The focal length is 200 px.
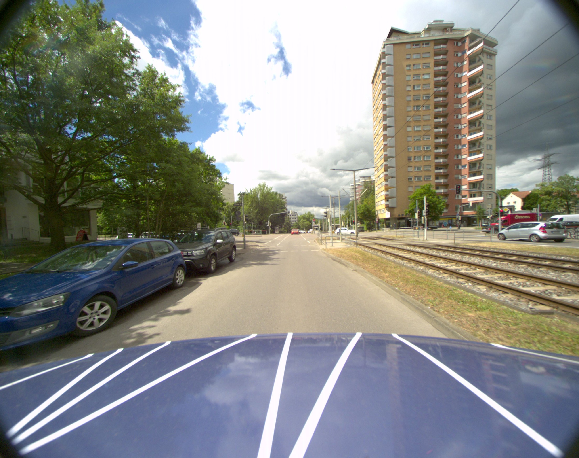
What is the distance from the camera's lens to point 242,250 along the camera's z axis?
52.8ft

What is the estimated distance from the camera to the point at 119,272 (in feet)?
12.8

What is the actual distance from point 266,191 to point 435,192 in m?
43.6

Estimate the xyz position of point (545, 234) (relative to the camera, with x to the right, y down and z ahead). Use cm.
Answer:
(1851, 26, 1477)

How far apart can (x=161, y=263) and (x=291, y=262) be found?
19.5 ft

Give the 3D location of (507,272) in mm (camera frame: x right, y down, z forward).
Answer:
(7495, 1411, 7032)

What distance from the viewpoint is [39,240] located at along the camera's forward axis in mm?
16725

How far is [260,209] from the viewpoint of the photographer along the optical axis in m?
62.9

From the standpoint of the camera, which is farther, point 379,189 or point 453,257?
point 379,189

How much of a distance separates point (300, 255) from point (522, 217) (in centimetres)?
5492

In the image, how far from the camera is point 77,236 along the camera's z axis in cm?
2025

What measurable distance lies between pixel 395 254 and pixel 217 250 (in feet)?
33.6

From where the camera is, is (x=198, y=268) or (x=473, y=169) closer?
(x=198, y=268)

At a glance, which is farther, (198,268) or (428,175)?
(428,175)

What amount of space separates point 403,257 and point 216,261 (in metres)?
9.82

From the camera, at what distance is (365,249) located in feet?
48.6

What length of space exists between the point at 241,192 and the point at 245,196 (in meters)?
13.4

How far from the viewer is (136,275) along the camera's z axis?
4.17 metres

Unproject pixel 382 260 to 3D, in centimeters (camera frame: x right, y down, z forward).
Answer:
(422, 135, 938)

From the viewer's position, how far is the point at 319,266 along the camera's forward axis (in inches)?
342

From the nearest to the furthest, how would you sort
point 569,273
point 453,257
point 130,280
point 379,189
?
point 130,280 < point 569,273 < point 453,257 < point 379,189

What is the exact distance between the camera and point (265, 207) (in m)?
61.1

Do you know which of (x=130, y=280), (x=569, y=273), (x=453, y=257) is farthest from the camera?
(x=453, y=257)
